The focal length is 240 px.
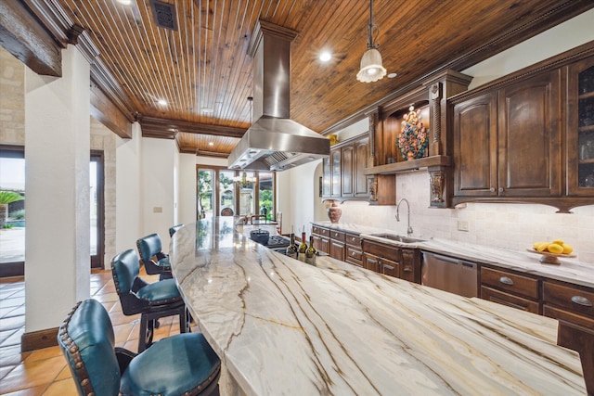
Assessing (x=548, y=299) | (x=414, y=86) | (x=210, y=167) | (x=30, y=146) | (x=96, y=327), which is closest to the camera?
(x=96, y=327)

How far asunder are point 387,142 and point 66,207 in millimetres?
3827

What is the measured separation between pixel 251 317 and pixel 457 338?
67 cm

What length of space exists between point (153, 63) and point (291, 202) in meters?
5.43

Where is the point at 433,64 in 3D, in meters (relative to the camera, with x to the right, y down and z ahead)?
(1.58, -1.54, 2.82)

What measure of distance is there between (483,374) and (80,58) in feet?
12.0

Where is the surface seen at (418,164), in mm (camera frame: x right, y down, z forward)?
(1414, -390, 2848)

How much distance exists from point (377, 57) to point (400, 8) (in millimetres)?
699

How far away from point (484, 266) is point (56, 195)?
380cm

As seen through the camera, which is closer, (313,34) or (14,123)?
(313,34)

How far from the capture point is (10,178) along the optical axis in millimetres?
4121

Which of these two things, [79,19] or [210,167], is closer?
[79,19]

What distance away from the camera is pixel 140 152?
4.76 m

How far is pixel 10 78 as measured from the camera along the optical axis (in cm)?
372

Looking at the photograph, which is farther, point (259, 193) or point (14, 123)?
point (259, 193)

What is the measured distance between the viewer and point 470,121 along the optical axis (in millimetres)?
2453

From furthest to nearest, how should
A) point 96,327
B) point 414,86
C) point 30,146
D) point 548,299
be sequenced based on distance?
point 414,86
point 30,146
point 548,299
point 96,327

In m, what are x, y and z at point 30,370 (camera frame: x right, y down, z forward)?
(-2.10, 1.36, 1.92)

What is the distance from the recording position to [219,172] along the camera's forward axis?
763cm

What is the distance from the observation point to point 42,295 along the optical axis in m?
2.16

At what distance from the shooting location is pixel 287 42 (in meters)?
2.31

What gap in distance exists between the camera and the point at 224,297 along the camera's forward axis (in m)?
1.01

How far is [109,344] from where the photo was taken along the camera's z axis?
791 millimetres
